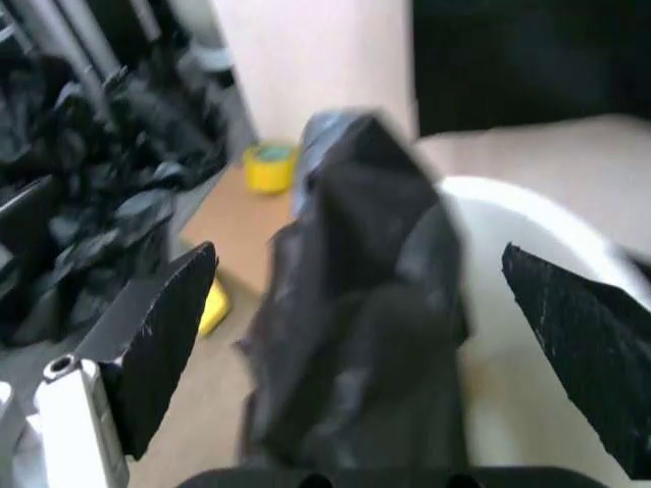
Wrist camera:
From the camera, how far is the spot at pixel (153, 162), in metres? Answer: 0.857 m
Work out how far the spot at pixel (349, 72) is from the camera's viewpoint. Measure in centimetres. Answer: 55.4 cm
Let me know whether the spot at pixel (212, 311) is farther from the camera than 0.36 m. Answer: yes
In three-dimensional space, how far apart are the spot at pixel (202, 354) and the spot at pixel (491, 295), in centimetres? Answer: 48.3 cm
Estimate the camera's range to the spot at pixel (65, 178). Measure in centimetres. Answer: 78.7 cm
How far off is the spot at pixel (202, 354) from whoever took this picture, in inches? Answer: 23.6 in
